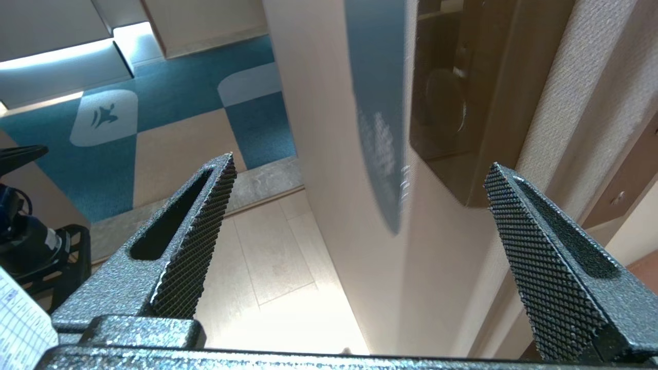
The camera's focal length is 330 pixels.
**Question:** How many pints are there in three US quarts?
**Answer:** There are six pints in three US quarts.

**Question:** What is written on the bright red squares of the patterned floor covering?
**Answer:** The squares aren't red; they're teal and beige.

**Question:** Less than 2 m between the lens and the surface at x=263, y=40? Write 1 for yes and 0 for no.
**Answer:** 0

**Question:** How much extra depth does the spot near x=378, y=128 have over the surface at x=597, y=278? Report lengths in m. Digits only.
**Answer:** 0.243

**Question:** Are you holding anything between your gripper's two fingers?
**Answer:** No, nothing.

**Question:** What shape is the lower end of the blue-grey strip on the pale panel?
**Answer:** It narrows to a rounded point.

